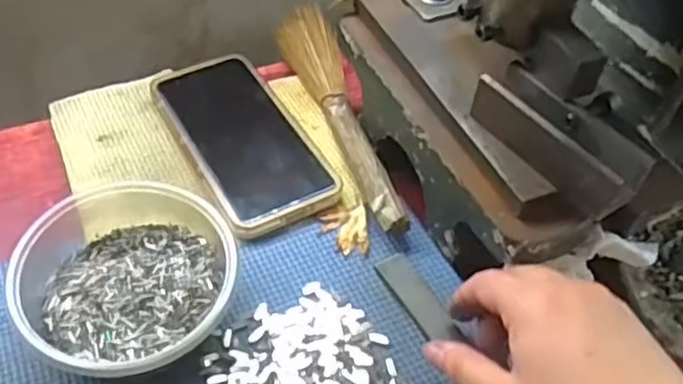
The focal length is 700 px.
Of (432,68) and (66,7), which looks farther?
(66,7)

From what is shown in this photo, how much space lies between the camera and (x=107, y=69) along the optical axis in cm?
66.7

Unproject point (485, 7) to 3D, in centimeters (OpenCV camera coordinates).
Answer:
(7.8, -10.0, 38.2)

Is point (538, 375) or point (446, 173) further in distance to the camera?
point (446, 173)

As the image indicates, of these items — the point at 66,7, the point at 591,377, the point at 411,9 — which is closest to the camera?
the point at 591,377

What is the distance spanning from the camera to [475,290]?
1.152ft

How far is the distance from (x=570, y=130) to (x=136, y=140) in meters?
0.279

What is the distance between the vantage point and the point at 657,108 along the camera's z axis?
1.405ft

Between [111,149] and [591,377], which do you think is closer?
[591,377]

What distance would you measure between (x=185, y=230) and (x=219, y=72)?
0.532ft

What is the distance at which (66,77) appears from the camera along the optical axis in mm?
665

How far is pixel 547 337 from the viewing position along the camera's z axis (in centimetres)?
29.9

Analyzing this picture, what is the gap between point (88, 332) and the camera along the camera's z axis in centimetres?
35.1

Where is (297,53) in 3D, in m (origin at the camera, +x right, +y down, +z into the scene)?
(-0.034, -0.107, 0.534)

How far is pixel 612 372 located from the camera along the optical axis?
0.288 m

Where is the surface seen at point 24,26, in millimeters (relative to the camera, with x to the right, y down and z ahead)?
(-299, -156, 631)

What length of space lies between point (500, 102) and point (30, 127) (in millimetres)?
326

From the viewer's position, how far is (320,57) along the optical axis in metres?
0.528

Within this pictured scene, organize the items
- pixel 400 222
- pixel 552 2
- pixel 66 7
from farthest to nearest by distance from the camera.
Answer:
1. pixel 66 7
2. pixel 400 222
3. pixel 552 2

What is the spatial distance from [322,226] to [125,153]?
5.71 inches

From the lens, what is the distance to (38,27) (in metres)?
0.633

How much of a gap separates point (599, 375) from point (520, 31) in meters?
0.181

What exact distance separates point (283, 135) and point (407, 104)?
9.6 cm
